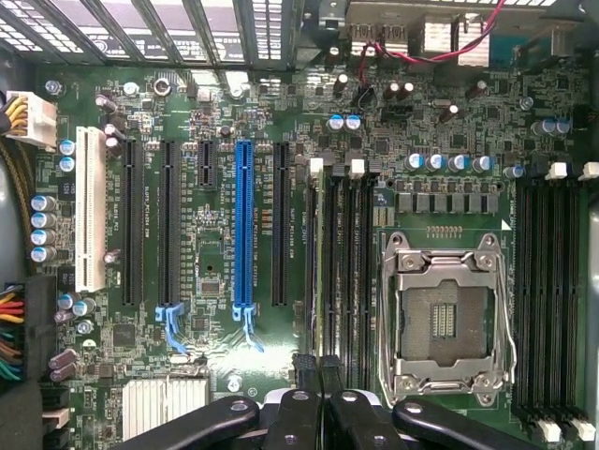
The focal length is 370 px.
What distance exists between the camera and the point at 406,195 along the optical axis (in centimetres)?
21.1

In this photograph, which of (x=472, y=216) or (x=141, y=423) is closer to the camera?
(x=141, y=423)

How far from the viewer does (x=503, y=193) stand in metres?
0.220

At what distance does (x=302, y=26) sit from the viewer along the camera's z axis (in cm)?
19.4

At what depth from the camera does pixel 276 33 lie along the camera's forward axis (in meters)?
0.170

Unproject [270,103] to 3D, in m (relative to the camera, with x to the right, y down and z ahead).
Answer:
(-0.016, -0.072, 0.211)

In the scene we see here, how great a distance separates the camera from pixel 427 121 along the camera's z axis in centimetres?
21.7

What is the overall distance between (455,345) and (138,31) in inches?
9.32

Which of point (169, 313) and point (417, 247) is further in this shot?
point (417, 247)

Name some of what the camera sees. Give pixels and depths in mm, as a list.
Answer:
- ram (319,263): 205 mm
- empty processor socket (448,320): 216 mm
- motherboard (216,235): 210 mm

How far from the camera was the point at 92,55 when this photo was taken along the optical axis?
0.638 feet

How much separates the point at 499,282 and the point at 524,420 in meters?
0.081

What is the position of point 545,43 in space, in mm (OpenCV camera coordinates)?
(135, -102, 200)

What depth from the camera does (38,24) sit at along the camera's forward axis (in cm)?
16.5

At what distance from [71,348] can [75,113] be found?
0.431ft

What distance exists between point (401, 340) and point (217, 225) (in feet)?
0.410

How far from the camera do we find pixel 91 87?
0.204m
